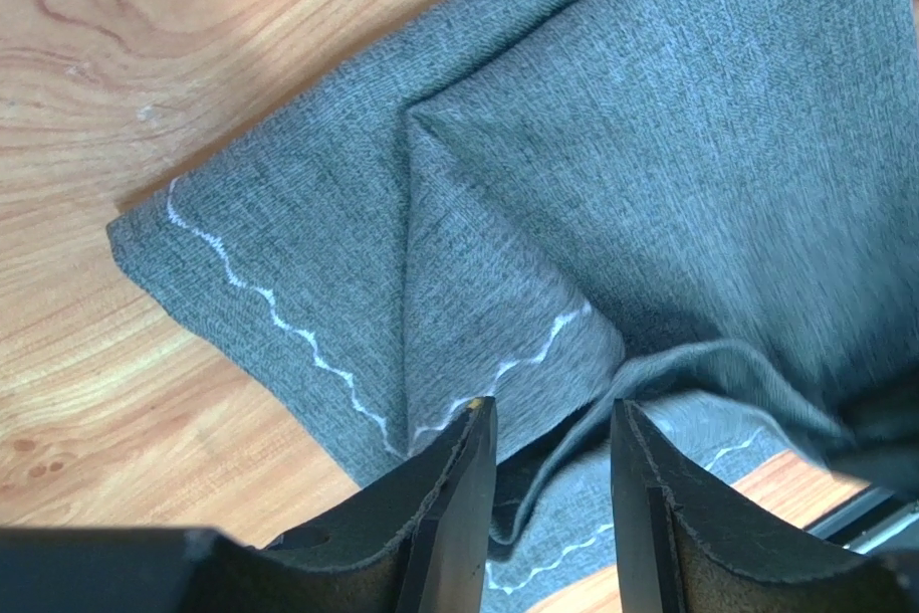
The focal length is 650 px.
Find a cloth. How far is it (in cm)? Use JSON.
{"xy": [585, 206], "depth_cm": 21.9}
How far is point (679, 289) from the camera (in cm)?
24.6
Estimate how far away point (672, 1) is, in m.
0.191
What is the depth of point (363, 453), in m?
0.241
